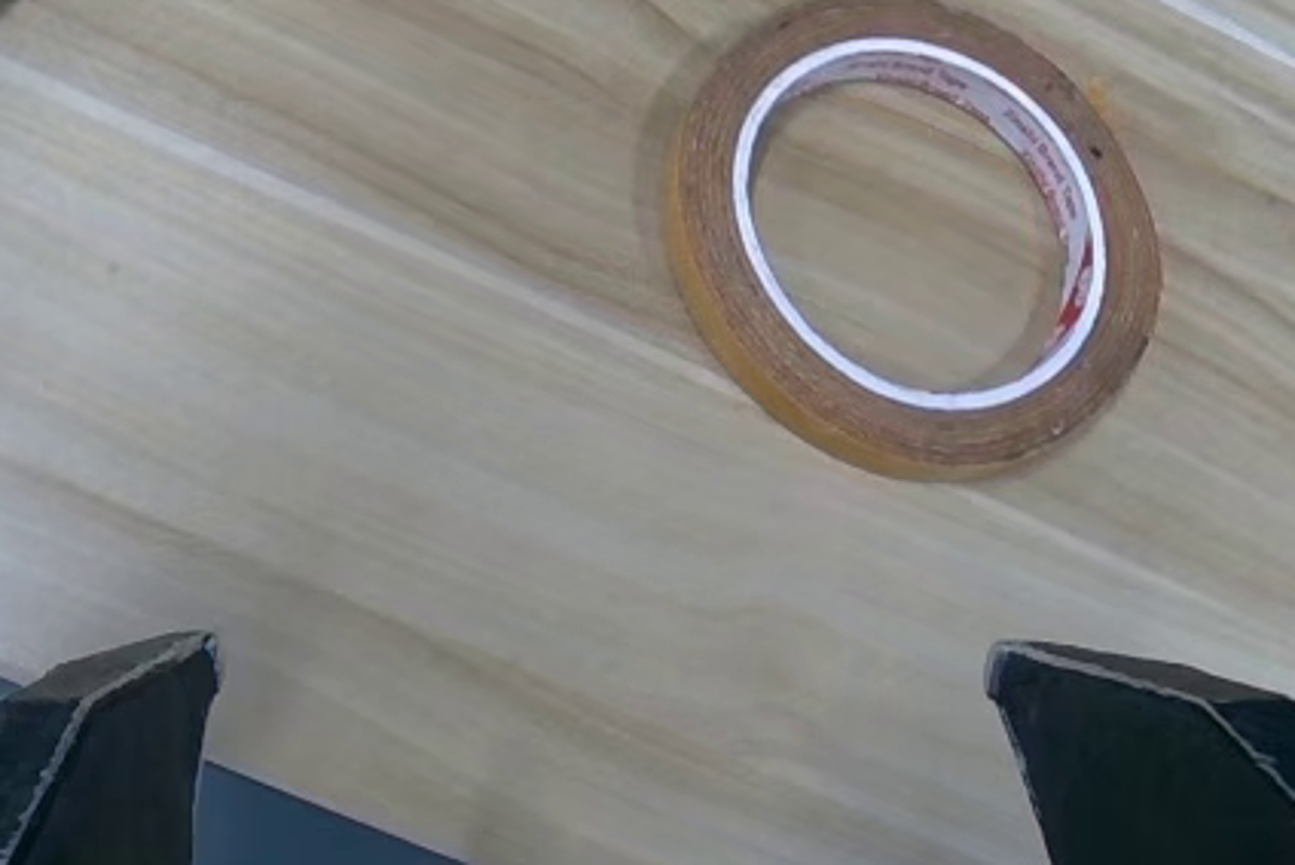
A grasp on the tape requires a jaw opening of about 0.106m.
